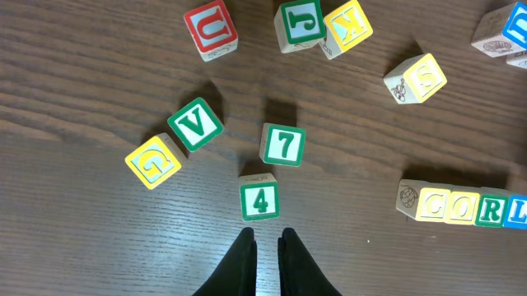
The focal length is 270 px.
Width across the yellow block at (425, 78), please. 3.0cm
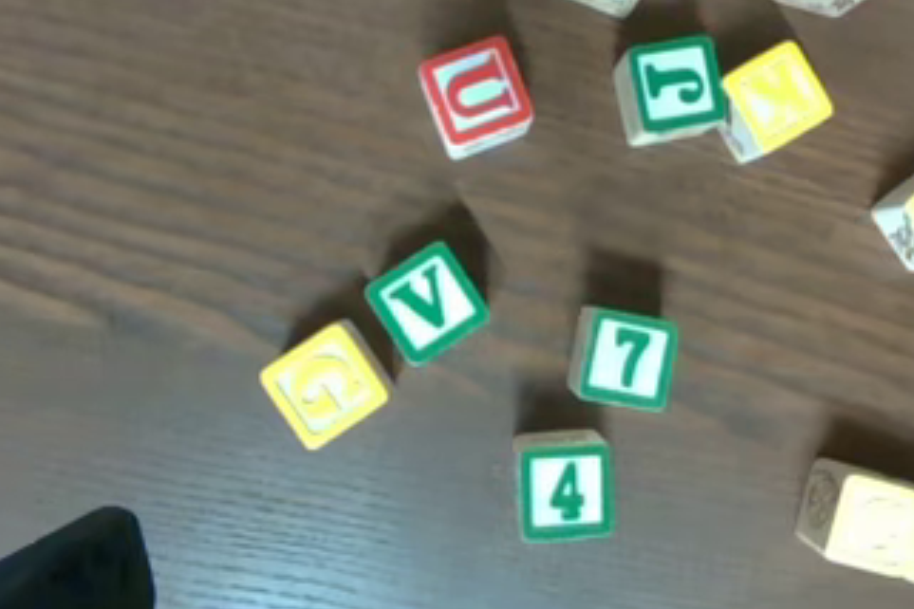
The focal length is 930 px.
Width across the wooden block at (326, 382), please. 3.4cm
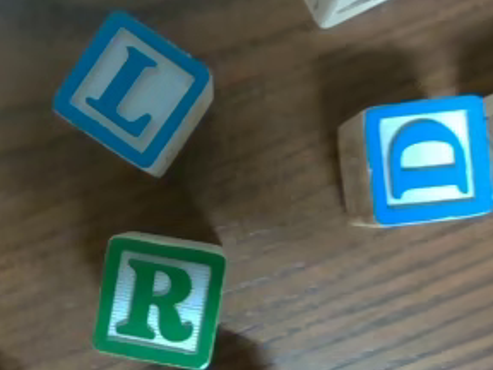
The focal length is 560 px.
Width across the blue block at (427, 151), please. 3.0cm
